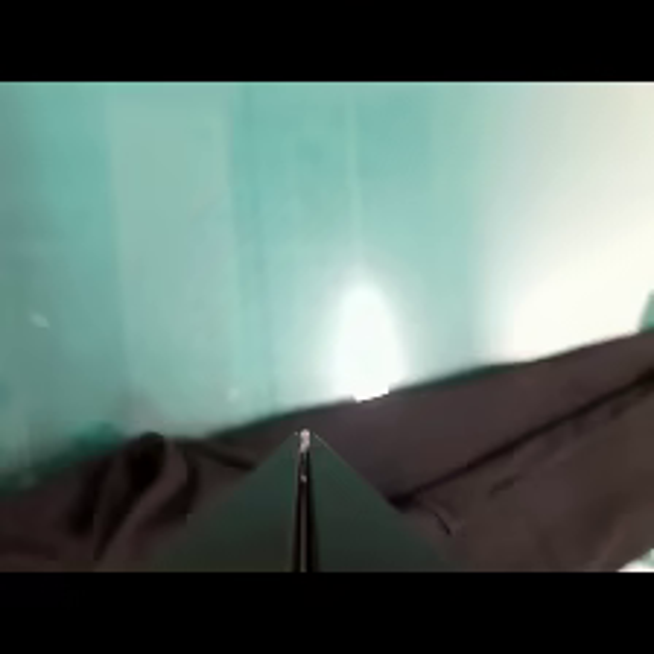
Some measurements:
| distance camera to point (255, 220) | 0.335 m |
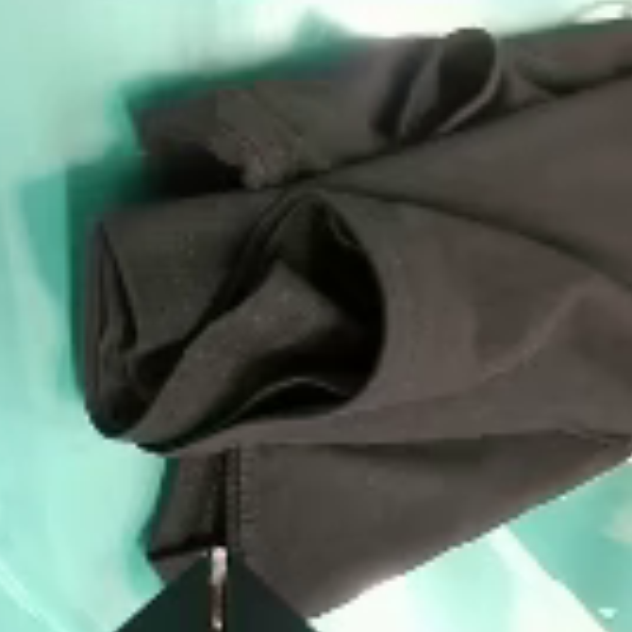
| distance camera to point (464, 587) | 0.470 m |
